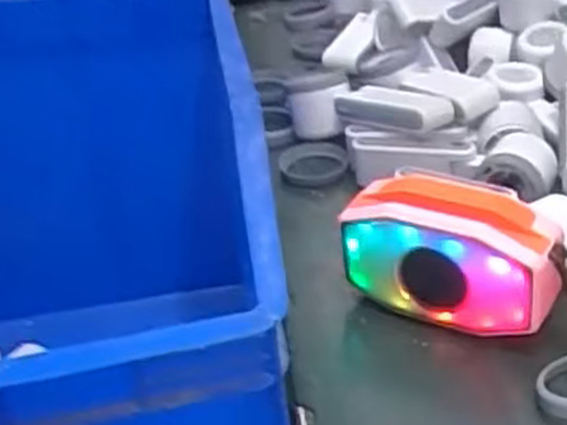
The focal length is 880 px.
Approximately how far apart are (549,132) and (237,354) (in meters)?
0.378

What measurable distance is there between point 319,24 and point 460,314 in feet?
1.761

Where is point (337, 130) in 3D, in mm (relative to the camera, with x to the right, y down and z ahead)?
(47, -70, 768)

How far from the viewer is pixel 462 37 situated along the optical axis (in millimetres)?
839

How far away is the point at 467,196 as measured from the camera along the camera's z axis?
0.561 m

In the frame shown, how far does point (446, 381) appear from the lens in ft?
1.808

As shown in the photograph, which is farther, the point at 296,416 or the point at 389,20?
the point at 389,20

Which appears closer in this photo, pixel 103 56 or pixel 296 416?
pixel 296 416

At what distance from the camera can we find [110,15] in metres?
0.851

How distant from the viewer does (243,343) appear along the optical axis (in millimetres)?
480

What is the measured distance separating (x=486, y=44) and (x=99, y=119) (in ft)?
1.281

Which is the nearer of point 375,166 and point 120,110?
point 375,166

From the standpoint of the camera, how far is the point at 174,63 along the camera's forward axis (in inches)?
33.60

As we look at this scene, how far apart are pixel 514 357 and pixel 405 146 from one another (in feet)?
0.706

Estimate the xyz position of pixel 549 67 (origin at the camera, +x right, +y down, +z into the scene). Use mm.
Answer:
(230, -127, 743)

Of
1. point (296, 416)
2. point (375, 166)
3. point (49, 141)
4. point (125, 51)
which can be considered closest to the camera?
point (296, 416)

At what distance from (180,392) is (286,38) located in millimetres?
623

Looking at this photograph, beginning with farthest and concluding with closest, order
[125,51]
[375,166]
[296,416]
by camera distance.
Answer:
[125,51] > [375,166] > [296,416]

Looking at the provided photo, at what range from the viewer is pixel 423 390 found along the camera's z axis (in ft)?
1.795

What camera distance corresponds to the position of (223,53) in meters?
0.726

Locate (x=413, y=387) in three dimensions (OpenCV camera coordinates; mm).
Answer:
(82, 112, 551)

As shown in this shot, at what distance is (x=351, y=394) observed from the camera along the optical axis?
55.8 centimetres

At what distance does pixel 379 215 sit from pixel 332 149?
207mm
